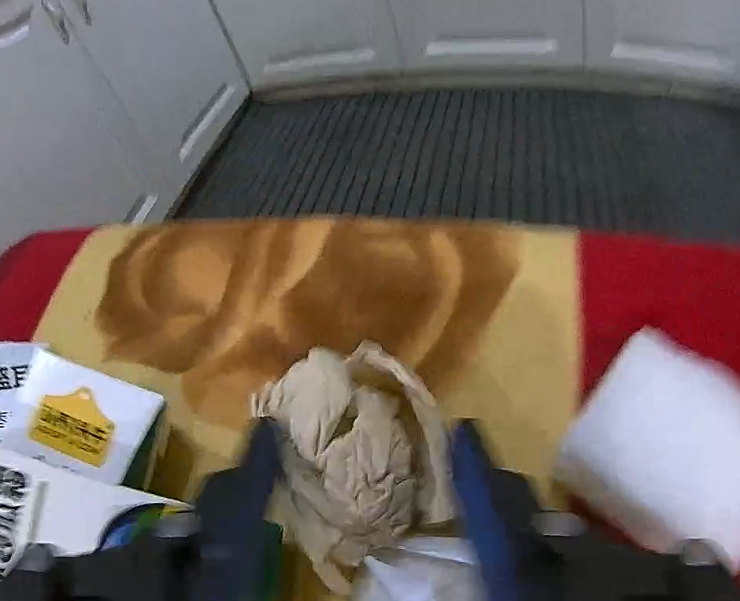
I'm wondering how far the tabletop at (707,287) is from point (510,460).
Best guess: 95 mm.
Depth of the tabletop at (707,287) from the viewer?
The camera is 143 mm from the tabletop at (707,287).
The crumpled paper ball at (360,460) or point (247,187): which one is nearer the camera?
The crumpled paper ball at (360,460) is nearer.
